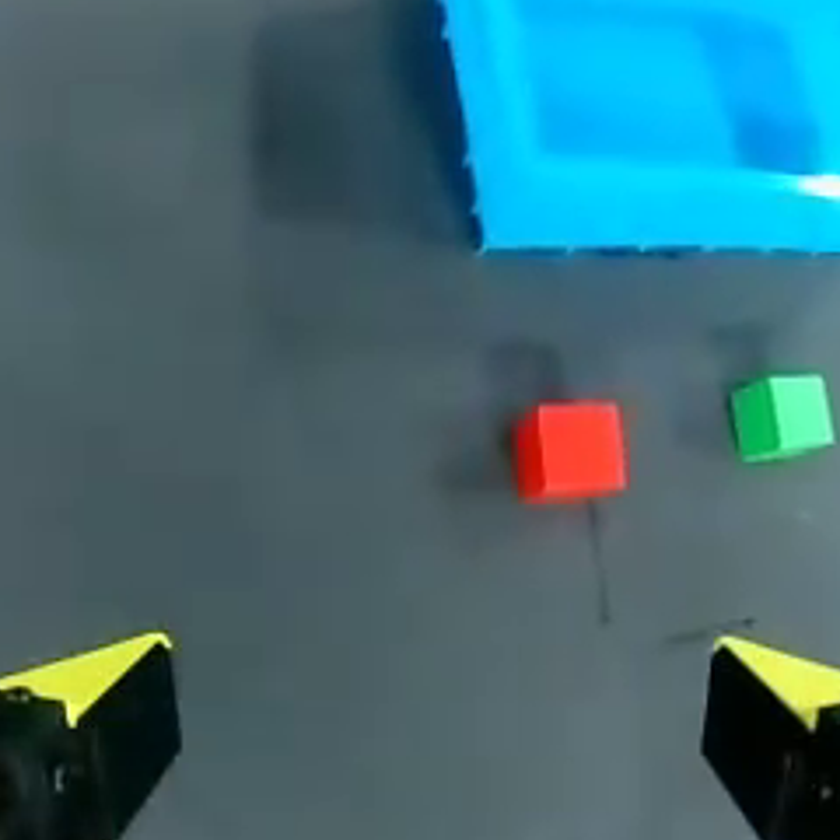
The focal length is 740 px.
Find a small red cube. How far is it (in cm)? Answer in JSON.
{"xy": [565, 442], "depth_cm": 24.9}
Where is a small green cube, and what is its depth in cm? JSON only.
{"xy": [782, 418], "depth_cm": 26.8}
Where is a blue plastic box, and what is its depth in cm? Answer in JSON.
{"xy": [680, 75], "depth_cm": 33.9}
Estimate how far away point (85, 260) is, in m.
0.262
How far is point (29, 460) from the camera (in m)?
0.235
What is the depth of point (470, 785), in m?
0.235
